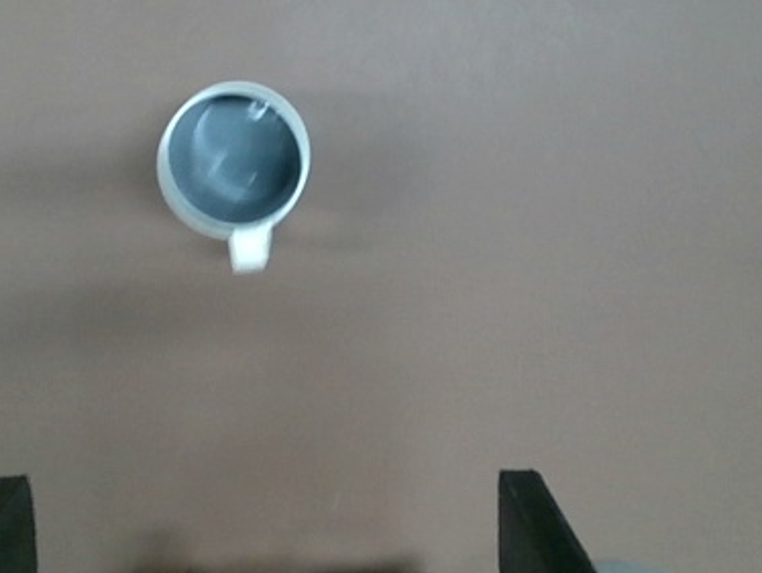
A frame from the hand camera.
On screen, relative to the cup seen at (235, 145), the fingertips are lower.
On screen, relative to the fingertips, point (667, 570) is lower.
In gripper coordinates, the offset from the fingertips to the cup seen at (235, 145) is 3.9 cm left, 5.4 cm up and 35.0 cm forward.
